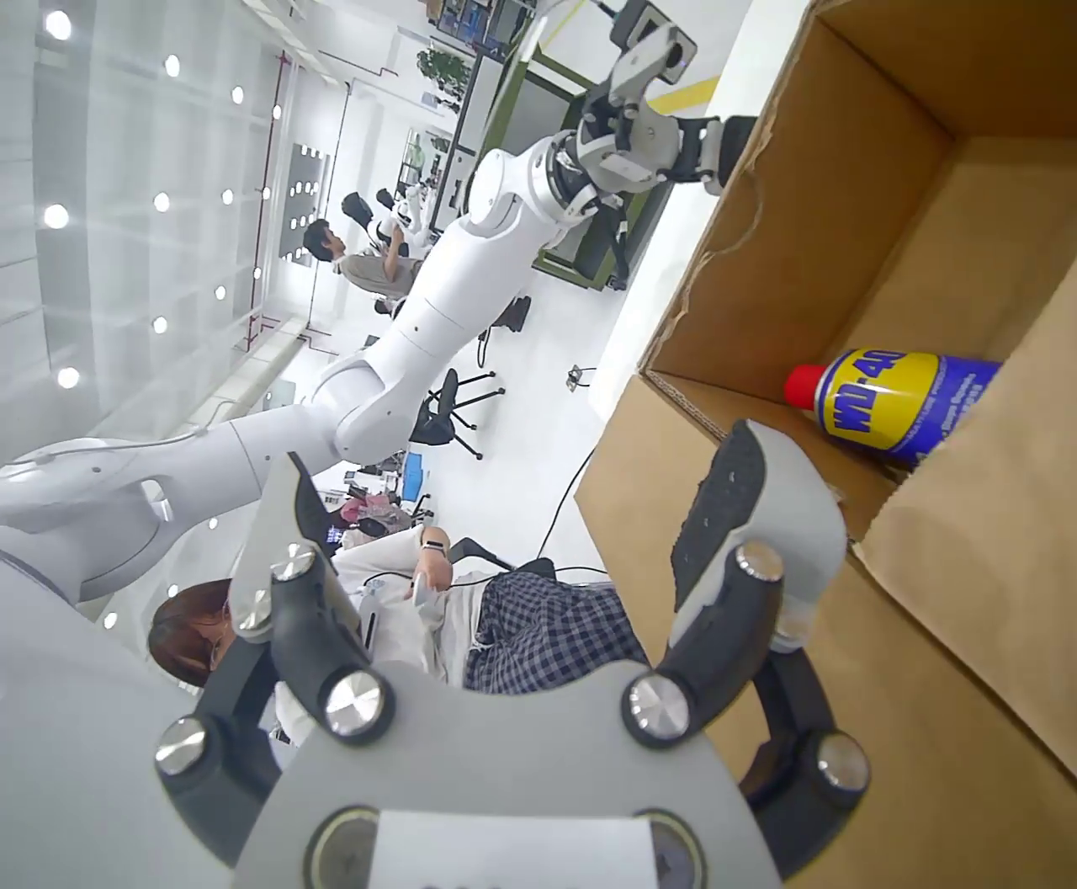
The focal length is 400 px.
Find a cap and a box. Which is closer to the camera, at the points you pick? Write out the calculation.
Cap: at (802, 384), depth ~ 27.7 cm
Box: at (899, 202), depth ~ 25.0 cm
Comparison: 25.0 < 27.7
Answer: box
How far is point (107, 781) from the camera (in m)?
0.184
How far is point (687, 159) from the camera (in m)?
0.301
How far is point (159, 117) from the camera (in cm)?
375.3
